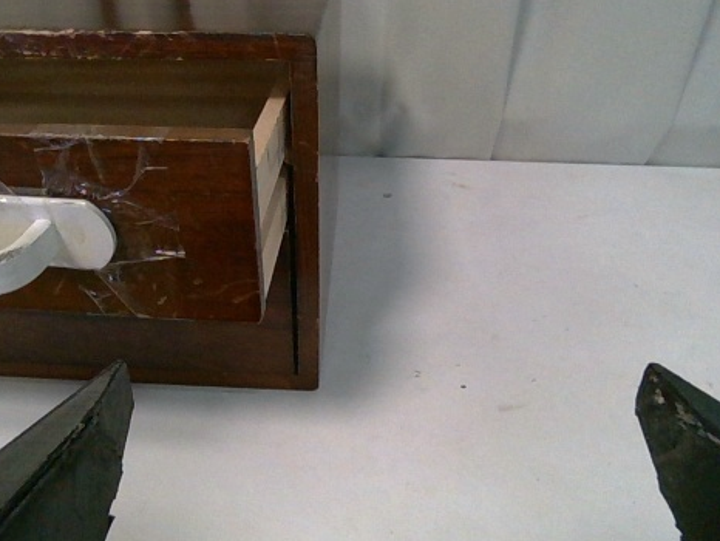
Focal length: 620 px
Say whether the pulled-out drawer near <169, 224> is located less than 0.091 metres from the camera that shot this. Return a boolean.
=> False
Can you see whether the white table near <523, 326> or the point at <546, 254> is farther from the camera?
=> The point at <546, 254>
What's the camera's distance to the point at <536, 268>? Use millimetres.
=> Approximately 500 millimetres
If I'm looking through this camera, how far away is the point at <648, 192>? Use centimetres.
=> Approximately 61.0 centimetres
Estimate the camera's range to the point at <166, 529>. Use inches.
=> Approximately 11.7 inches
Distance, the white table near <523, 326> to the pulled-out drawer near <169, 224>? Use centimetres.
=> Approximately 29.3 centimetres
